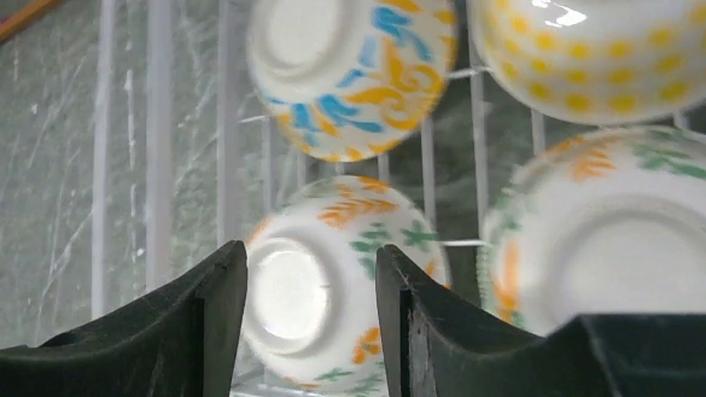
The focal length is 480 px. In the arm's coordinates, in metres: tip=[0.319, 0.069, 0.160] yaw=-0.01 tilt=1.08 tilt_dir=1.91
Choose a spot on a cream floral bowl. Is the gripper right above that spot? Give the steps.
Cream floral bowl: pixel (310, 323)
Where the gripper would land: (431, 245)
Offset right in the image ≈ -0.037 m
Offset up in the image ≈ -0.034 m
Image right, in the arm's axes = (cos(yaw), sin(yaw)) = (cos(-0.01), sin(-0.01)) = (1.000, -0.010)
Image up, in the arm's axes = (-sin(yaw), cos(yaw)) = (0.010, 1.000)
Move = offset right · image right + offset up · image up = -0.037 · (1.000, -0.010) + (-0.034) · (0.010, 1.000) = (-0.037, -0.034) m
Goal = tip + move = (0.319, 0.069) + (-0.037, -0.034) = (0.282, 0.035) m
Length of the move = √((-0.037)² + (-0.034)²) = 0.050 m
Lined up (within 0.02 m)? 0.050 ≥ 0.02, so no
